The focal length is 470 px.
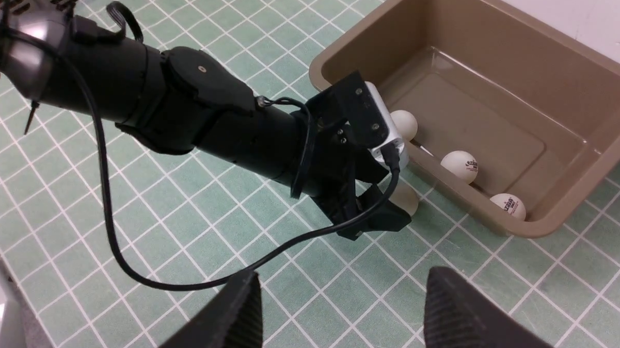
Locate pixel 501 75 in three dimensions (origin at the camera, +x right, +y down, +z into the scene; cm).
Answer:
(23.9, -12.3, 58.3)

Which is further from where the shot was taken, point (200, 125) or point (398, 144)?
point (398, 144)

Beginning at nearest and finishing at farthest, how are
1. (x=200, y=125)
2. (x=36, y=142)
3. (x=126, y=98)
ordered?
1. (x=126, y=98)
2. (x=200, y=125)
3. (x=36, y=142)

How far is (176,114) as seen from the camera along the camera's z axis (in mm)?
316

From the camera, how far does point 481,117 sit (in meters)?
0.574

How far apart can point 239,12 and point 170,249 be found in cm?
40.2

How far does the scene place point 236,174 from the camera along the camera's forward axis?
58.1cm

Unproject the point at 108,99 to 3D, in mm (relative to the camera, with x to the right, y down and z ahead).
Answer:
(-123, -45, 291)

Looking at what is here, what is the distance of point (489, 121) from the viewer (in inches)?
22.43

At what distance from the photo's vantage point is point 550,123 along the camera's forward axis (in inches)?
21.90

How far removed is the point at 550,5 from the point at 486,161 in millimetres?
180

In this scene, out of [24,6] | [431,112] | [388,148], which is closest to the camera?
[388,148]

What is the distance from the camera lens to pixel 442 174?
440mm

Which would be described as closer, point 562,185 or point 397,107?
point 562,185

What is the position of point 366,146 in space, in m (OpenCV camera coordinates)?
(0.045, -0.022, 0.370)

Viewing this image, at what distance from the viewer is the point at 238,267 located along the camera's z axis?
20.30 inches

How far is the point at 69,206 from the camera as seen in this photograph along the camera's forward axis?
58.5cm

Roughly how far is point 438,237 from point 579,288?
0.471 ft

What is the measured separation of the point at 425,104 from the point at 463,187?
19.5cm

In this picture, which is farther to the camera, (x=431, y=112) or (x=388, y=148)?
(x=431, y=112)

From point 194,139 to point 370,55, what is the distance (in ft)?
1.023

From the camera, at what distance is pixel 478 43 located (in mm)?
579

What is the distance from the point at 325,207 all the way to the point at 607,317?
0.291m
